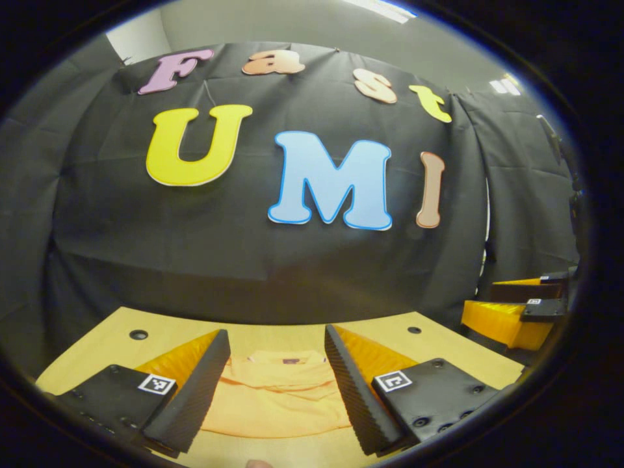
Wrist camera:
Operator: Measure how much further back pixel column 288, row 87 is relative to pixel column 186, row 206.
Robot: Pixel column 288, row 87 is 0.100 m farther back.
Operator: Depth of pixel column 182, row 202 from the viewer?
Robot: The depth is 0.521 m.
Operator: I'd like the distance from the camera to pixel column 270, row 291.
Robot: I'd say 0.591 m.
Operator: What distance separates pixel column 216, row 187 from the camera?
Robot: That's 0.550 m.
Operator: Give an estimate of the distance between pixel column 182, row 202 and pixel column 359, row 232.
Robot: Best guess: 0.562 m.
